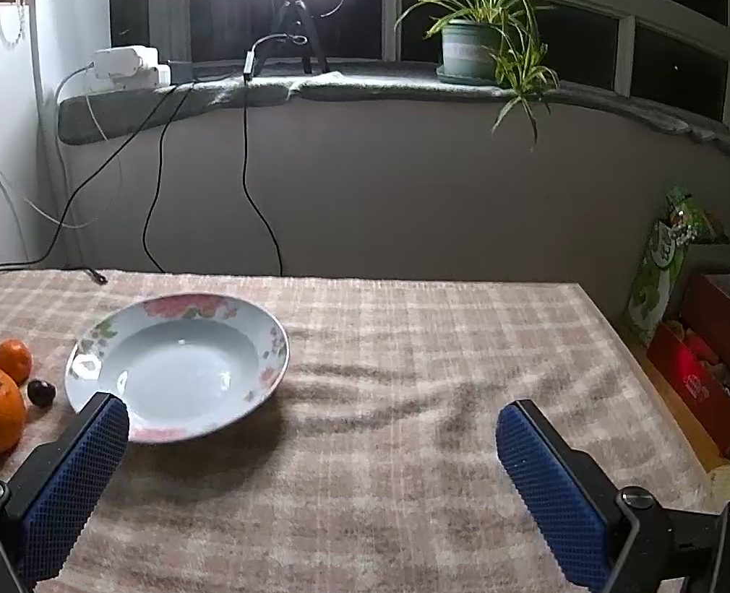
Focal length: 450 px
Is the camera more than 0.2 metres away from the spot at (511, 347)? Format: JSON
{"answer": true}
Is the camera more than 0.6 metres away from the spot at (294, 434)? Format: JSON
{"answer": false}
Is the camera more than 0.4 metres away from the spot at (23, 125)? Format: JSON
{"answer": true}
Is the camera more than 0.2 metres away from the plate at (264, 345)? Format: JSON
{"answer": true}
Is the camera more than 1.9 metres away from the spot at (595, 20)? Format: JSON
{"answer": false}
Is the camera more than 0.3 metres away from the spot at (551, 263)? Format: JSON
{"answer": true}
